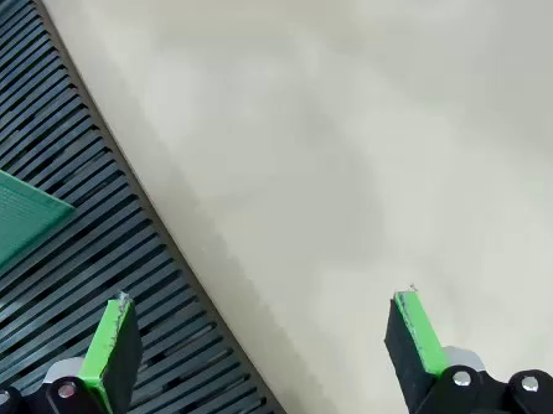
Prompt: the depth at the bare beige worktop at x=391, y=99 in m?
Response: 0.250 m.

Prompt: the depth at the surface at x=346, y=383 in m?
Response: 0.240 m.

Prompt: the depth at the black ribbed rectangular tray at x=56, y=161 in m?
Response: 0.240 m.

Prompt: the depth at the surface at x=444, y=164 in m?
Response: 0.245 m.

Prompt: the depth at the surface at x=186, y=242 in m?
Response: 0.252 m.

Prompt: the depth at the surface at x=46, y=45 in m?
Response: 0.248 m.

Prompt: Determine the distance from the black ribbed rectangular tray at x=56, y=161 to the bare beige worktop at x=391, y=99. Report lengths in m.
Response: 0.199 m.

